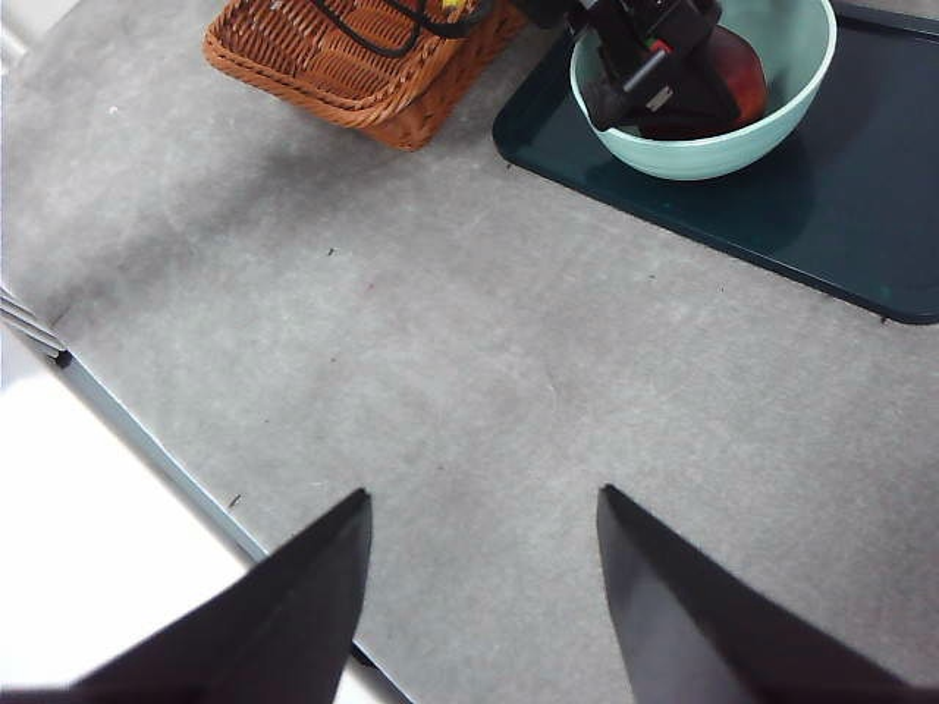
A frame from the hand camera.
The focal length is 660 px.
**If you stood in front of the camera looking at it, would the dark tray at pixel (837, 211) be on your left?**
yes

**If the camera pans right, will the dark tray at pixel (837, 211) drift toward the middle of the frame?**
yes

